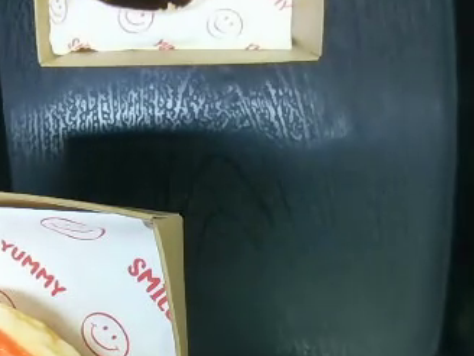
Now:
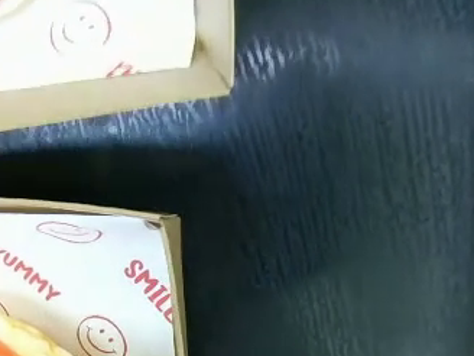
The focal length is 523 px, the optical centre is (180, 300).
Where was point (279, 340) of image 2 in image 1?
[321, 228]
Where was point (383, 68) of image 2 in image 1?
[387, 65]
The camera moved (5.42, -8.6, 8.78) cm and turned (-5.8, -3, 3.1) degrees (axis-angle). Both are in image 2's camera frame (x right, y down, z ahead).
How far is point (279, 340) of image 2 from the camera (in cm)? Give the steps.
Match in image 1: (321, 228)
Lens distortion: small
Without the rotation = (321, 228) rotated by (5.8, 3, -3.1) degrees = (348, 163)
Parallax in y = 163 - 340 = -177 px
Pixels from centre = 163 - 300 = -137 px
Depth = (focal length * move down - pixels from centre * move ahead) / parallax = (523 * (-8.6) - (-137) * 8.78) / (-177) = (-4497.8 - (-1202.86)) / (-177) = -3294.94 / (-177) = 18.6 cm
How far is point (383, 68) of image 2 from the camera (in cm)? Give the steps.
Match in image 1: (387, 65)
Lens distortion: too large to triangulate
Estimated depth: about 13.4 cm
